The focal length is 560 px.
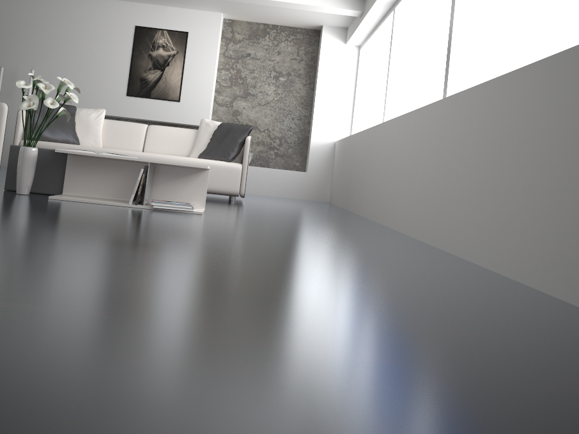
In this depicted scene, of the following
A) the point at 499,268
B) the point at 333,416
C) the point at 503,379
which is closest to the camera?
the point at 333,416

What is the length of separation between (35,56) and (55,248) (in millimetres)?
6805

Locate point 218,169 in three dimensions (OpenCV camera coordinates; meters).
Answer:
(-0.69, -0.47, 5.46)

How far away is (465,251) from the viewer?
2798 mm

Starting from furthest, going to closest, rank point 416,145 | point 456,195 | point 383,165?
1. point 383,165
2. point 416,145
3. point 456,195

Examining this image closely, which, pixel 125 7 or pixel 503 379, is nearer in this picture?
pixel 503 379

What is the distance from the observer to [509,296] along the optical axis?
1.89 metres

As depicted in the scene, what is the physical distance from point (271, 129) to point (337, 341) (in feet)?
23.4

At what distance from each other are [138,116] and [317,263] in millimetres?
6196

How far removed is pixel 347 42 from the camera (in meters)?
7.67

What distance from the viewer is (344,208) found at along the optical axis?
21.7ft

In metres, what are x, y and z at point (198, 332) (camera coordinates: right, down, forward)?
(-0.17, 0.21, 1.09)

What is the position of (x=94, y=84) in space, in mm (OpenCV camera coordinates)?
(-2718, -1839, 7646)

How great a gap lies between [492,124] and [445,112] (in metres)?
0.69

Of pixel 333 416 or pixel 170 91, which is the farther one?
pixel 170 91

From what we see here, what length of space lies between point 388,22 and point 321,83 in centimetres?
172

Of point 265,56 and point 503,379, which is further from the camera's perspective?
point 265,56

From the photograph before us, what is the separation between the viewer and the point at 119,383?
2.68 feet

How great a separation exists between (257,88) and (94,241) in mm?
6326

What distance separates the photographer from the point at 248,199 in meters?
6.42

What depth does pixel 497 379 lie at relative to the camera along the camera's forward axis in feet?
3.36

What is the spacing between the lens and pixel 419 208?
3.62 m

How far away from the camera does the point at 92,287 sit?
4.45ft
